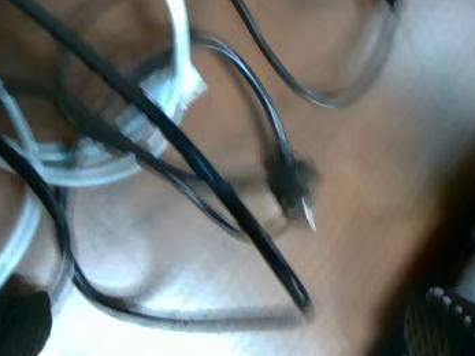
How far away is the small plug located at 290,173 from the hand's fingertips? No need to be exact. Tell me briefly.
It's 0.12 m.

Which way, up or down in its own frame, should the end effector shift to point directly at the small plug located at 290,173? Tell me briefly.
Go down.

